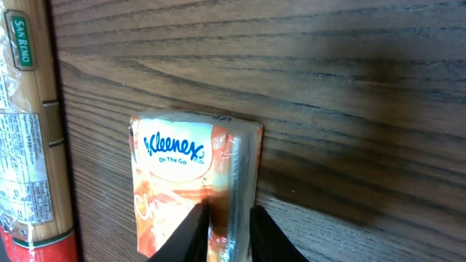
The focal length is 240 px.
In its own frame, the gripper should go toward the packet at 196,148 by 1cm left and 3cm up.
The packet at 196,148 appears at a camera distance of 9cm.
